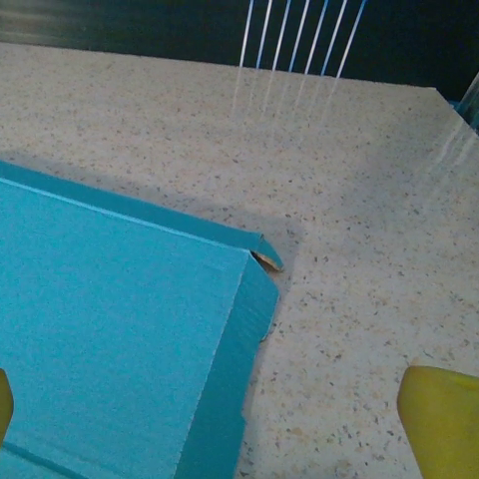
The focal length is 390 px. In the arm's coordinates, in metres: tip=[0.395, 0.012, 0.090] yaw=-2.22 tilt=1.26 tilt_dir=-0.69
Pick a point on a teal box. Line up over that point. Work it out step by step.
Teal box: at (122, 309)
Spot straight below the gripper: (181, 474)
Offset right in the image ≈ -0.031 m
Offset up in the image ≈ 0.071 m
Image right, in the arm's axes = (cos(yaw), sin(yaw)) = (cos(-2.22), sin(-2.22)) = (-0.605, -0.797)
Image up, in the arm's axes = (-sin(yaw), cos(yaw)) = (0.797, -0.605)
Move = offset right · image right + offset up · image up = -0.031 · (-0.605, -0.797) + 0.071 · (0.797, -0.605) = (0.075, -0.018) m
Goal = tip + move = (0.395, 0.012) + (0.075, -0.018) = (0.470, -0.006) m
Distance to move = √(0.075² + (-0.018)²) = 0.077 m
Lined up before the move (within 0.02 m)? 0.077 ≥ 0.02, so no
